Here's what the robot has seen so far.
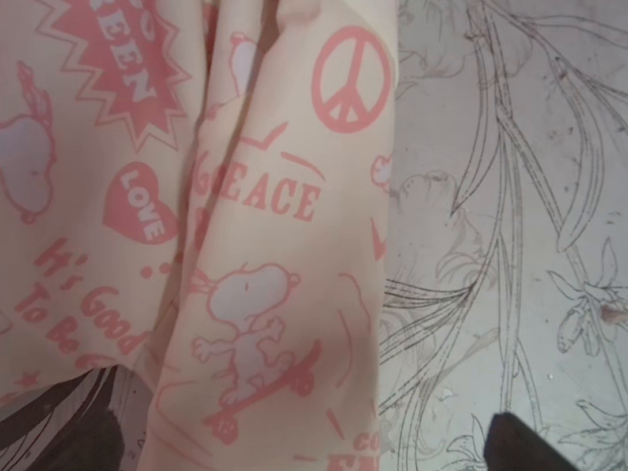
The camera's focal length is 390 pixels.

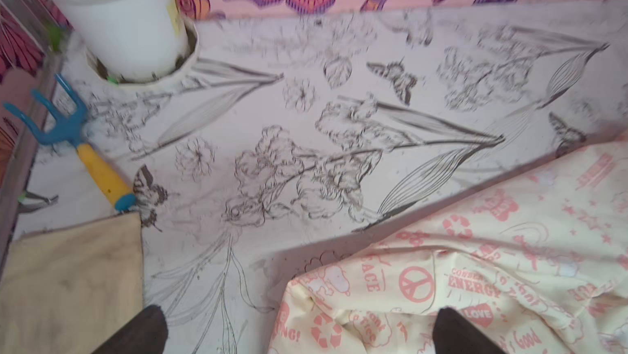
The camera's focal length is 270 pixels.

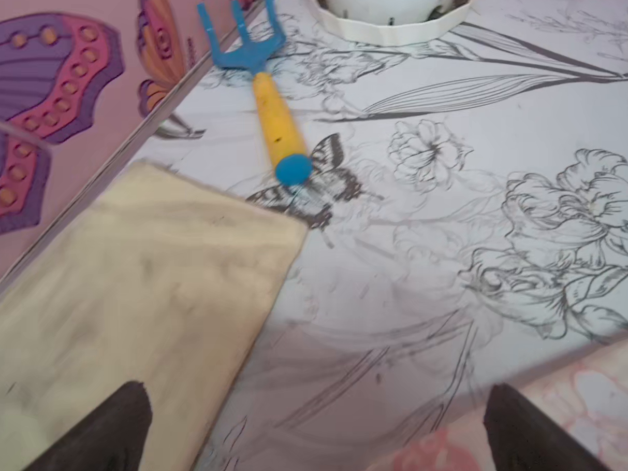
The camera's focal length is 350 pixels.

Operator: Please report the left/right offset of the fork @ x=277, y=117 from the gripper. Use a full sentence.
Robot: The side offset from the fingertips to the fork @ x=277, y=117 works out to 3.1 cm to the left.
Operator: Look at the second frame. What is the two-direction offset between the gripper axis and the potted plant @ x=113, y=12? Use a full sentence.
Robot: In the wrist camera view, aligning the jaws with the potted plant @ x=113, y=12 takes a move of 21.4 cm to the left and 9.5 cm up.
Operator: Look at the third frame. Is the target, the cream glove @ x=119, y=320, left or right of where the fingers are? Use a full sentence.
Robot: The lateral correction needed for the cream glove @ x=119, y=320 is to the left.
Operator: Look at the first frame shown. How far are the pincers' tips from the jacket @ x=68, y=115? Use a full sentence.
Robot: The straight-line distance between the gripper tips and the jacket @ x=68, y=115 is 13.0 cm.
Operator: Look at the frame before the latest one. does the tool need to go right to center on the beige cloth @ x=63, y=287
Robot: No
